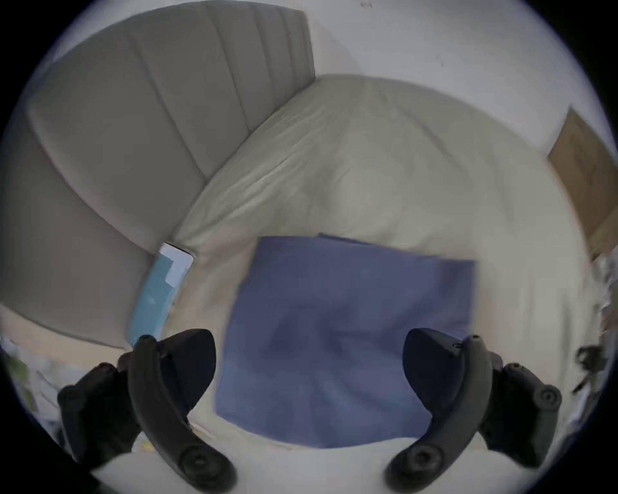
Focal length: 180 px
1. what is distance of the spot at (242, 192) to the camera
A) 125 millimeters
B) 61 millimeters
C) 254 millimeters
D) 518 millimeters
C
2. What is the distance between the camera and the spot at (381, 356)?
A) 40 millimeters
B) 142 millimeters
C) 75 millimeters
B
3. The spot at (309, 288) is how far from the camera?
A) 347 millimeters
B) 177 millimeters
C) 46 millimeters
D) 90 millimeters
B
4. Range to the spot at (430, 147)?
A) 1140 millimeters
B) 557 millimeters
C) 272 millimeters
C
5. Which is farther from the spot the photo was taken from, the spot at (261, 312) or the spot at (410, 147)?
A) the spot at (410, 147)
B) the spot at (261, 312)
A
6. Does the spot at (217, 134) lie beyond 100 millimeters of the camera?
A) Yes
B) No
A
